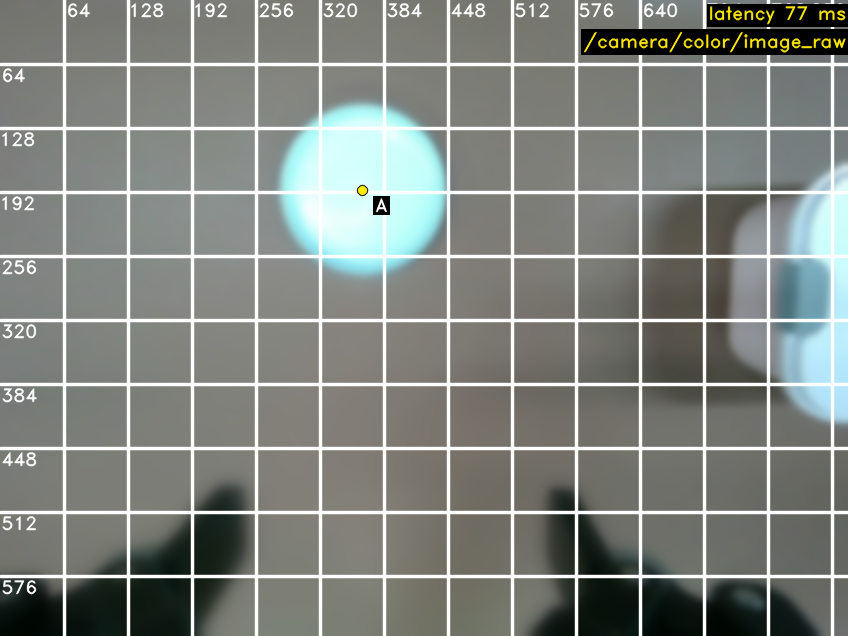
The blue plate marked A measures 18.7 cm across.
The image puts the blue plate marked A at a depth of 58.2 cm.
